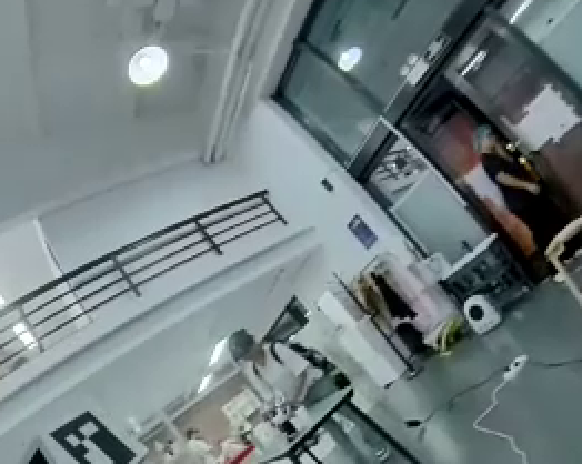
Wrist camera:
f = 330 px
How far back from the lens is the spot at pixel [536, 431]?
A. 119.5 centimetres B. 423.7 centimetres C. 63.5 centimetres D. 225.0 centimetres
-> A
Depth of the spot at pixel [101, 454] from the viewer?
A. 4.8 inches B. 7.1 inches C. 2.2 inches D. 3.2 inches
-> B
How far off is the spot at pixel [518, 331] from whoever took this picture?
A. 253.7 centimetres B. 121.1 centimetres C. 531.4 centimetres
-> A
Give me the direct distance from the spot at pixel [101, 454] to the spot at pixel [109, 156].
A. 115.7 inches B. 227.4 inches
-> B
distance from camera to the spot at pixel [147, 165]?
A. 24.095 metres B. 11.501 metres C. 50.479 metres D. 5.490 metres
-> D
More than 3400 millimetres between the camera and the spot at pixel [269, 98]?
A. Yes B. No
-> A
